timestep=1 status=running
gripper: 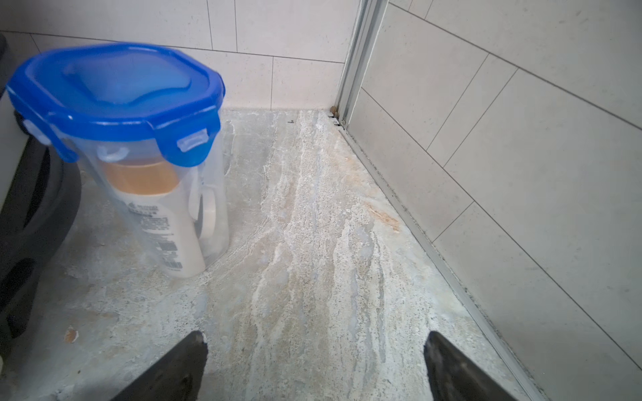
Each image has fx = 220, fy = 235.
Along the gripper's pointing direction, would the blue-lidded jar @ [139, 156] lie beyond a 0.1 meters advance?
No
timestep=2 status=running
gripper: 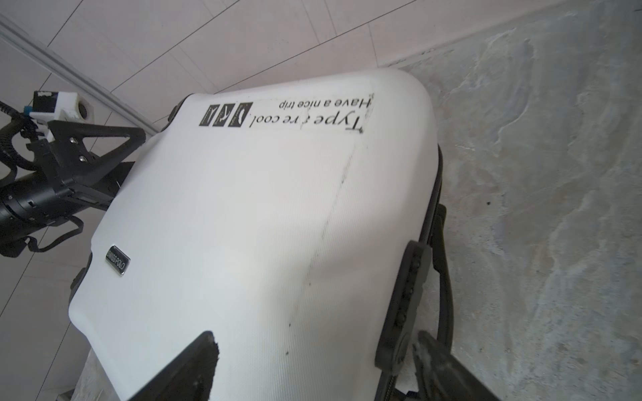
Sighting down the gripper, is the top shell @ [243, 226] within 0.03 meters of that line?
No
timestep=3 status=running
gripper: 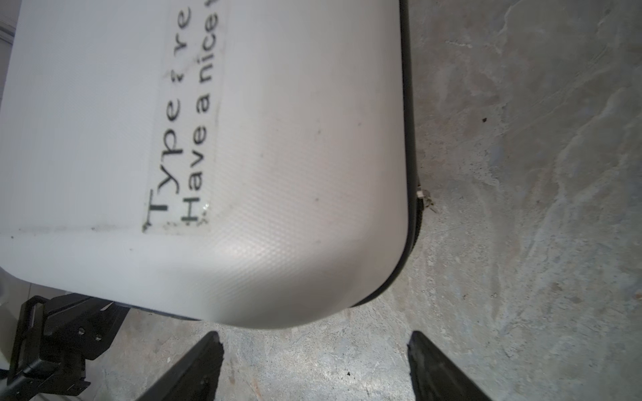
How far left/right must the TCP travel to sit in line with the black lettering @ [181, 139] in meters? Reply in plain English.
Compared with the fingertips, the black lettering @ [181, 139] sits off to the side by 0.046 meters left.
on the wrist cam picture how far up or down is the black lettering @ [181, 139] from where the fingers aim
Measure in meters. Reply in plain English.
In the gripper frame, the vertical correction needed to align with the black lettering @ [181, 139] is 0.074 meters up.
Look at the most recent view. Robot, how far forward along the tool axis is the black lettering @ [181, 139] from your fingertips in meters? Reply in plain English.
The fingertips would draw even with the black lettering @ [181, 139] after a forward move of 0.025 meters.
